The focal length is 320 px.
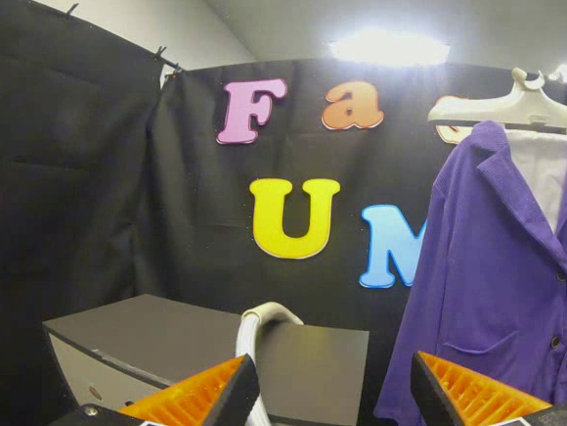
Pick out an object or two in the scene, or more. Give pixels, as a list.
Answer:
- pale hanger (524, 113)

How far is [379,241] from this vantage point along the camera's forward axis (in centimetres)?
100.2

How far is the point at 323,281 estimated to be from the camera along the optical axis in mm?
1042

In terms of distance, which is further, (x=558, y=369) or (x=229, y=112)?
(x=229, y=112)

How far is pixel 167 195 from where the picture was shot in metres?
1.148

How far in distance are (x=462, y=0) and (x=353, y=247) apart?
233.4 cm

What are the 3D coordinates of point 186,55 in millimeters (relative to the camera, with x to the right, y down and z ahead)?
(-652, -1129, 1737)

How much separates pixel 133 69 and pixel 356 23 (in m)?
2.020

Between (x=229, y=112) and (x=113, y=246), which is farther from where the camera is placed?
(x=229, y=112)

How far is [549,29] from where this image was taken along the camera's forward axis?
1517mm

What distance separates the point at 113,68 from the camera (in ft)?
3.439

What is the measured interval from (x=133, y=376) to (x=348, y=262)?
806mm

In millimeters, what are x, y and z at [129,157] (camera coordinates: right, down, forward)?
(-618, -253, 1157)

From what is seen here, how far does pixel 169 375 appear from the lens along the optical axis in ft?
1.158

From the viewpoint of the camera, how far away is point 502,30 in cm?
180.9

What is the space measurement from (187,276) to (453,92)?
1.296m

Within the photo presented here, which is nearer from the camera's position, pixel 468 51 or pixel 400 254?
pixel 400 254

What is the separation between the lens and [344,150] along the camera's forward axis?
1.110m
